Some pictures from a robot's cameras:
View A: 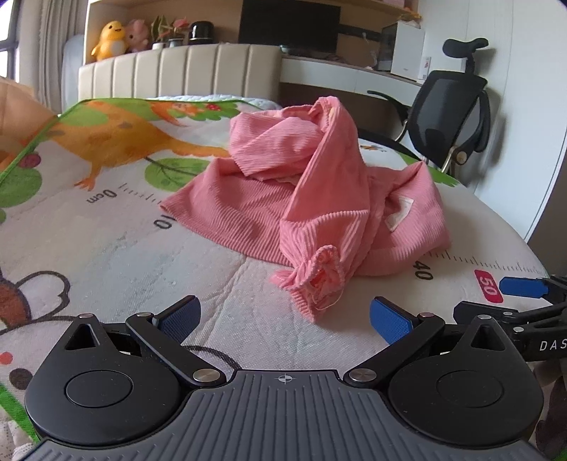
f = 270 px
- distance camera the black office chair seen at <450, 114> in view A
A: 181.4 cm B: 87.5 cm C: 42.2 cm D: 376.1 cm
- B
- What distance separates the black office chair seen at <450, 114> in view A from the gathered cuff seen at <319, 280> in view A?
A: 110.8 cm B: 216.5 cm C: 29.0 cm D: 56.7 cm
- A
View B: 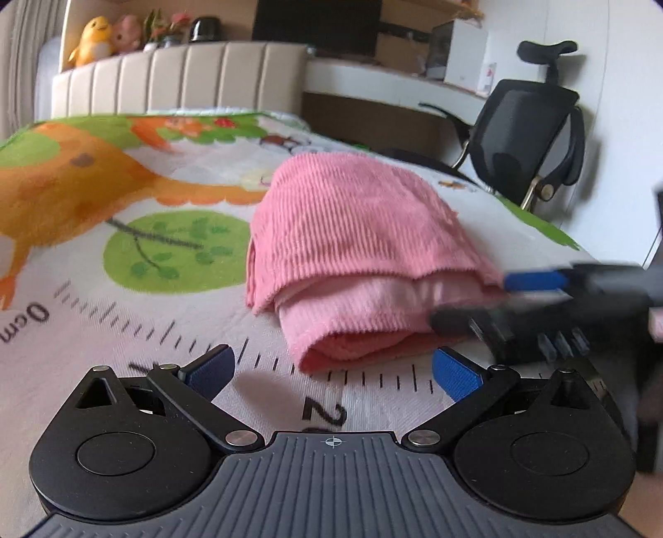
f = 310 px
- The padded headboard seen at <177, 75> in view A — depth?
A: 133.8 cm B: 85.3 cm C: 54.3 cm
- A
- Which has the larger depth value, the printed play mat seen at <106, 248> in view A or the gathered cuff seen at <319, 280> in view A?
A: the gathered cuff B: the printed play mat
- B
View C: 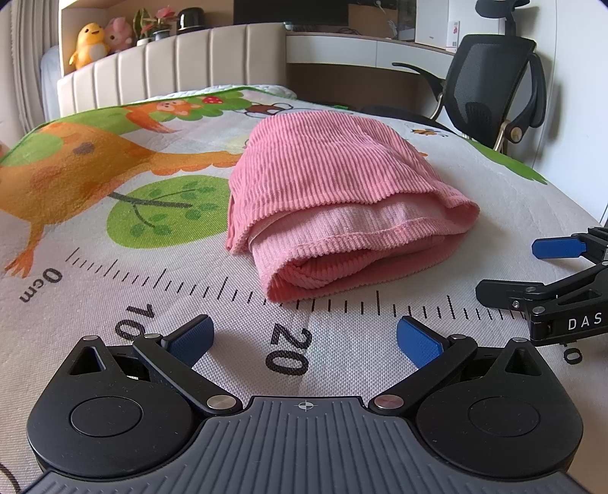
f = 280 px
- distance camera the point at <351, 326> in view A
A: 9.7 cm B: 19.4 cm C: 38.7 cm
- B
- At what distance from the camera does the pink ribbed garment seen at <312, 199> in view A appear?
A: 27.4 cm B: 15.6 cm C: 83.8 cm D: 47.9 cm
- A
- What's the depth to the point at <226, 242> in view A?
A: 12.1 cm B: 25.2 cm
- B
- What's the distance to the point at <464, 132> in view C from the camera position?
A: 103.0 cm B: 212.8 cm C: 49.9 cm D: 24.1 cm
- A
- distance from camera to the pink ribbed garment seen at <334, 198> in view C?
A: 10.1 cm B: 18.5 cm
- B
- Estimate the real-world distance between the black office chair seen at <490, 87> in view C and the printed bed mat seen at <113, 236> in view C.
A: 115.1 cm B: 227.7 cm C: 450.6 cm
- A
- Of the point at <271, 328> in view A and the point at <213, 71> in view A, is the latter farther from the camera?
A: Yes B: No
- A
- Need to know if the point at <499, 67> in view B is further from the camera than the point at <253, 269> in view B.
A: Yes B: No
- A
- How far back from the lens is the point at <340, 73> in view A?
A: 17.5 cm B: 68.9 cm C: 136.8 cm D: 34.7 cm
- C
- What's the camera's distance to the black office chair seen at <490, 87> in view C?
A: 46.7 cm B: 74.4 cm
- B
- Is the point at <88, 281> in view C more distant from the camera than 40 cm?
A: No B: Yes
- A
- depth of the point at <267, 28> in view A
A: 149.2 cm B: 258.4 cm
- A
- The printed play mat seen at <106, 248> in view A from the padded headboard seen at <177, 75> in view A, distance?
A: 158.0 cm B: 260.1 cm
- A
